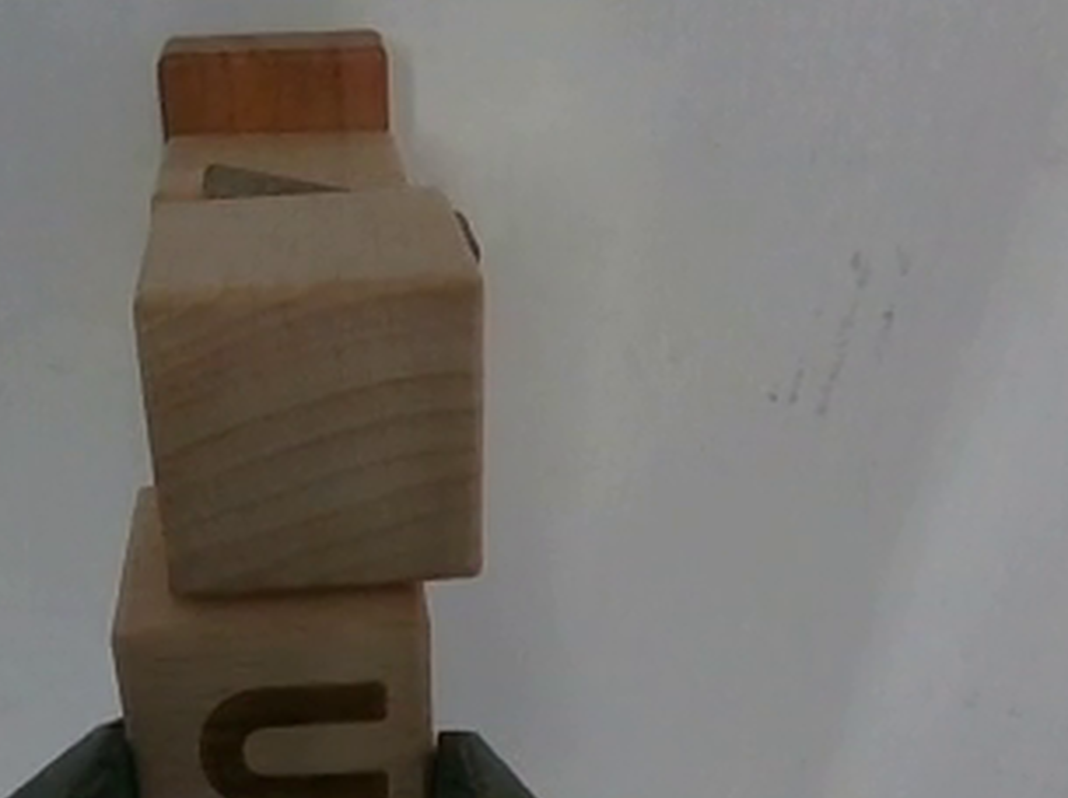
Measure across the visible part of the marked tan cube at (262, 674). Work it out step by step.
Real size ~ 3.0 cm
Endpoints: (121, 679), (429, 669)
Apparent size = sqrt((429 - 121)**2 + (679 - 669)**2) = 308 px
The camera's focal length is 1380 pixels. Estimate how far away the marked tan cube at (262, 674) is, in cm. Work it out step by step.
Distance = focal length * real size / apparent size = 1380 * 3.0 / 308 = 13.4 cm
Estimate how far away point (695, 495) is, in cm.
22.7
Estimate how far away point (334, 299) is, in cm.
11.4
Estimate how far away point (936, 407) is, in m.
0.221
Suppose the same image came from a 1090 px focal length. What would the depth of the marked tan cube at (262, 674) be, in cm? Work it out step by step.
Distance = focal length * real size / apparent size = 1090 * 3.0 / 308 = 10.6 cm
